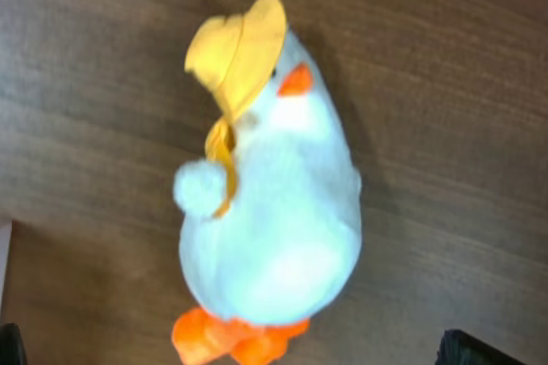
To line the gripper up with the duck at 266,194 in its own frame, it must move 0.5cm up.
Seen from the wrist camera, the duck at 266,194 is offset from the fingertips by 1.0cm right.
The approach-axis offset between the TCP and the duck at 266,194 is 7.0cm.
